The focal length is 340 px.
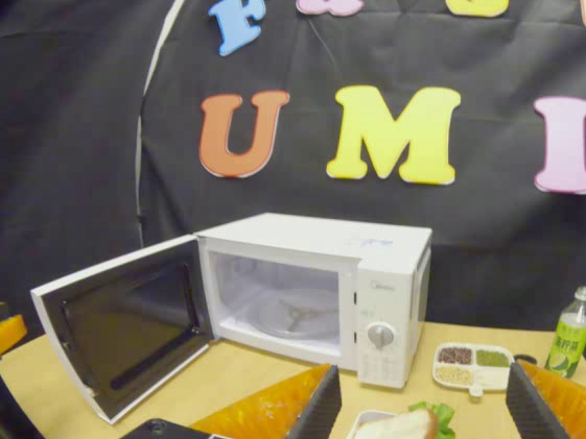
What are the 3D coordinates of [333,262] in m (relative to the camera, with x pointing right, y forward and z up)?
(0.062, 0.515, -0.075)

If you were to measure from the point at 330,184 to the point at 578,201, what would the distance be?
0.674 metres

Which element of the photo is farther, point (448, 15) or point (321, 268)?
point (448, 15)

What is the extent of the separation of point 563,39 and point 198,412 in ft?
4.164

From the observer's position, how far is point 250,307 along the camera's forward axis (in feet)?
2.466

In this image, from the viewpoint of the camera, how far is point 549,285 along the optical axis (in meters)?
0.645

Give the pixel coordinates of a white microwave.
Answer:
(326, 288)

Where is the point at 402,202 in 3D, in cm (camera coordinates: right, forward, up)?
(28.6, 84.2, 5.1)

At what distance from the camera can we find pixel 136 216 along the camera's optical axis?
1.070m

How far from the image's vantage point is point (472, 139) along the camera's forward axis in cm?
73.6

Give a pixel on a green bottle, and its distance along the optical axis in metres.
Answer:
(572,335), 0.357 metres

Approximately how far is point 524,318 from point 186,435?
2.985 ft

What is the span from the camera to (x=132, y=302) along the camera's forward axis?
498 millimetres

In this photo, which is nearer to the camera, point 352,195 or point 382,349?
point 382,349

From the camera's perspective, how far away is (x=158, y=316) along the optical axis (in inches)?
21.73

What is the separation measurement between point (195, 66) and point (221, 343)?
96.2cm

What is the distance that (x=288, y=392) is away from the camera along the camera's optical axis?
114 mm

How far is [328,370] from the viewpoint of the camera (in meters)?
0.134

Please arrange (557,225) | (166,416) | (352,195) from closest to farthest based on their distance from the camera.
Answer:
(166,416), (557,225), (352,195)
